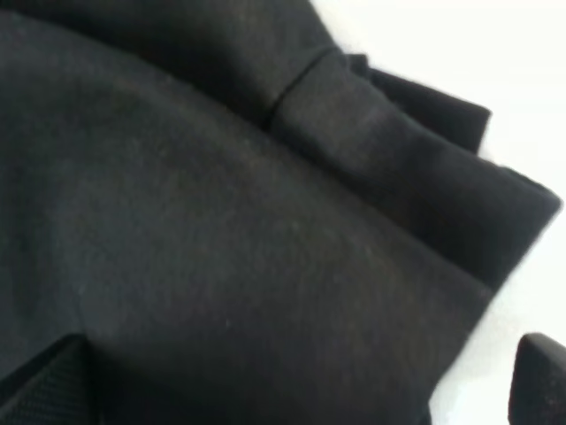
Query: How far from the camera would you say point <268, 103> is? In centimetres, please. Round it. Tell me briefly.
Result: Point <268, 103> is at a depth of 12 cm.
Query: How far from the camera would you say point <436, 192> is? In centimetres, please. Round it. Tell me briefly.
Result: Point <436, 192> is at a depth of 12 cm.
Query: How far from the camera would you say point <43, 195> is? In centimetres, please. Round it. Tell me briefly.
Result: Point <43, 195> is at a depth of 12 cm.
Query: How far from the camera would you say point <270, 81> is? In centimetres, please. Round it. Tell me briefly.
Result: Point <270, 81> is at a depth of 12 cm.
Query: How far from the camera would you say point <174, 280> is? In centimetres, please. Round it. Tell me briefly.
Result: Point <174, 280> is at a depth of 11 cm.
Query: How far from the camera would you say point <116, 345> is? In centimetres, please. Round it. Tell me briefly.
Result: Point <116, 345> is at a depth of 12 cm.
